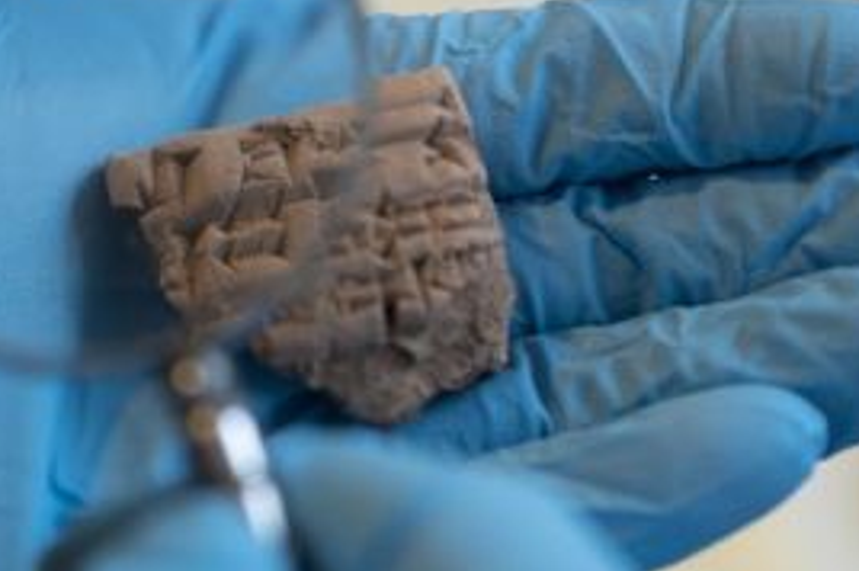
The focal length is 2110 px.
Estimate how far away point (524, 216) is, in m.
0.260
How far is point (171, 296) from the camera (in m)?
0.233
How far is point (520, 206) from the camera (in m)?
0.262
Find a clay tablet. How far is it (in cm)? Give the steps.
Position in the image: (373, 251)
Opposite edges: (110, 161), (511, 306)
Span in pixels = √((511 − 110)² + (306 − 161)²) = 426 px
True span ≈ 4.9 cm
Distance from the camera = focal length × true span / span in pixels = 2110 × 4.9 / 426 = 24.3 cm
